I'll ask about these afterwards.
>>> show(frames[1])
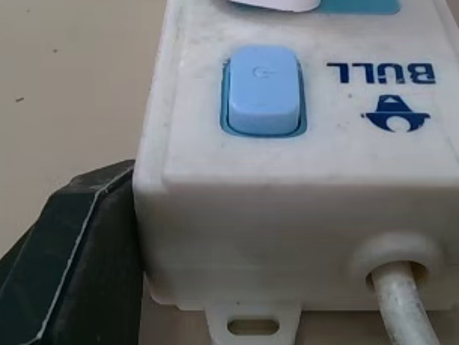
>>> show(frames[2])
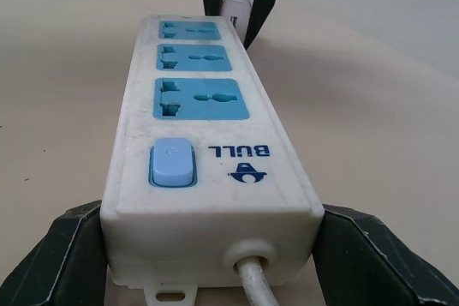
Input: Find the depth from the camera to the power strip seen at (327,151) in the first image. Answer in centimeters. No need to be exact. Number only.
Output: 8
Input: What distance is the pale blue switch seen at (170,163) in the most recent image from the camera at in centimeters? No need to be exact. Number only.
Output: 9
